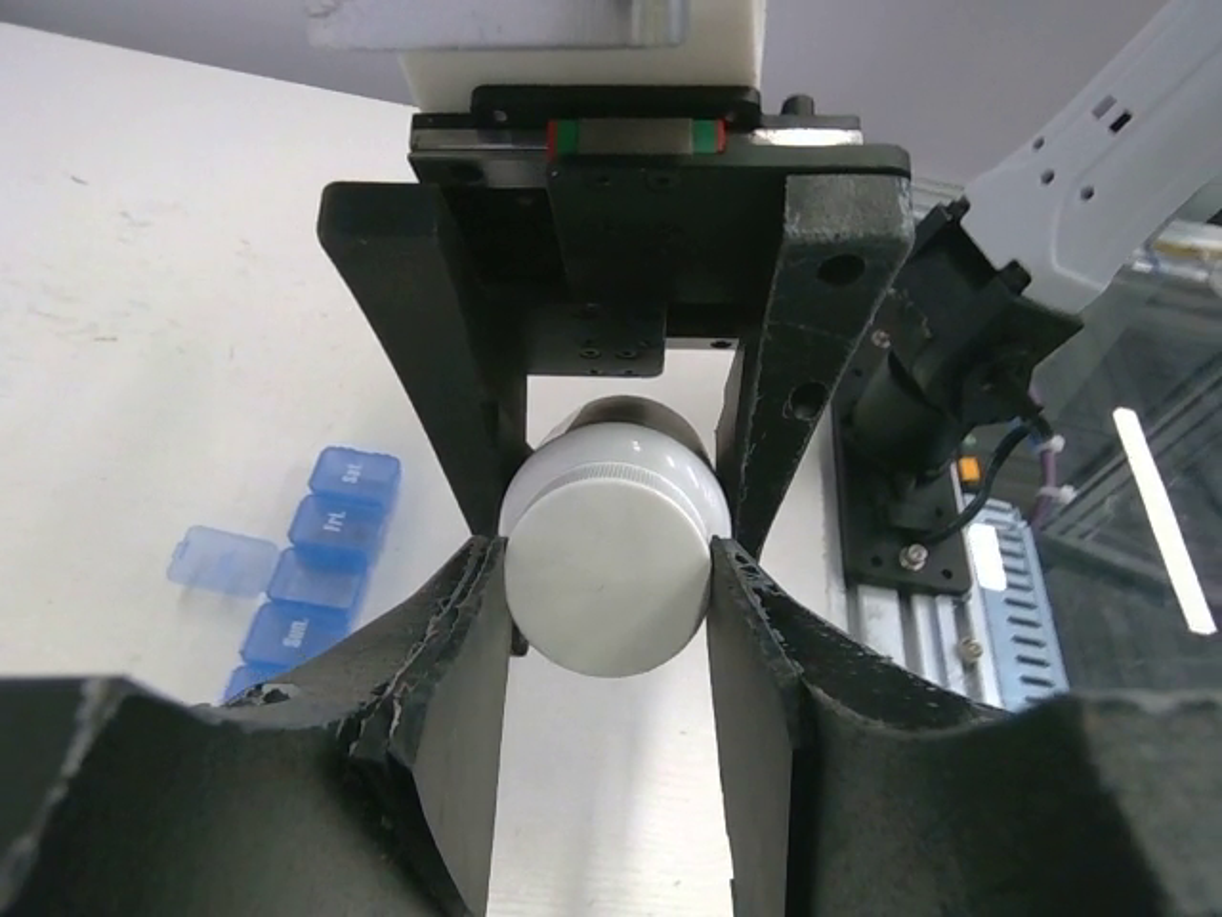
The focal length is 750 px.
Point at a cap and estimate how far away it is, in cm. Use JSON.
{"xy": [615, 564], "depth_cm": 13.7}
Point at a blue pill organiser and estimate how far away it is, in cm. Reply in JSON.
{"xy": [327, 532], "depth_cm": 34.2}
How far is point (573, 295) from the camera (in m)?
0.16
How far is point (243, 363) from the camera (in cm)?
41.7
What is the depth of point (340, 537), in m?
0.34
